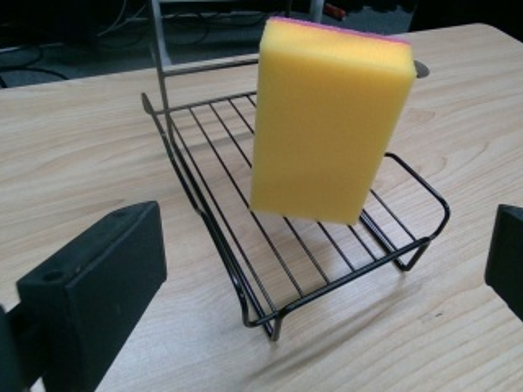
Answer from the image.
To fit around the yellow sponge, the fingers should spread 7 cm.
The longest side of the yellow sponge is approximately 11 cm.
